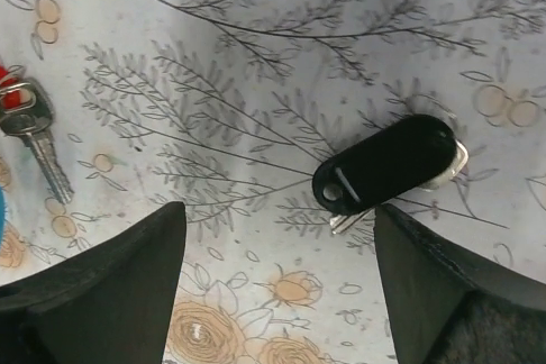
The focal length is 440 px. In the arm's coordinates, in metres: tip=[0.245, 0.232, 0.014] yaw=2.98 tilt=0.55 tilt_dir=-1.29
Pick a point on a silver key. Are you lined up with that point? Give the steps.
Silver key: at (28, 120)
Where the gripper would land: (286, 201)
Error right in the image ≈ -0.102 m
Error up in the image ≈ 0.024 m
Image right, in the arm's axes = (cos(yaw), sin(yaw)) = (cos(2.98), sin(2.98)) = (-0.987, 0.161)
Image up, in the arm's axes = (-sin(yaw), cos(yaw)) = (-0.161, -0.987)
Move = error right × image right + error up × image up = -0.102 × (-0.987, 0.161) + 0.024 × (-0.161, -0.987) = (0.097, -0.040) m
Target = tip + move = (0.245, 0.232) + (0.097, -0.040) = (0.342, 0.192) m
Length of the move = √(0.097² + (-0.040)²) = 0.105 m
Lined up (within 0.02 m)? 0.105 ≥ 0.02, so no
